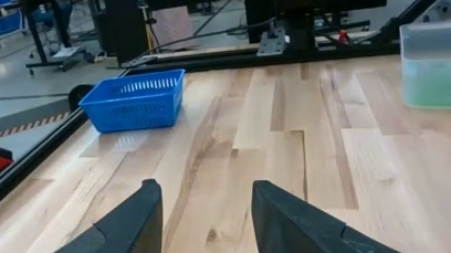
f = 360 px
* **distance, fingertips to the blue basket located at <134, 102>:** 423mm
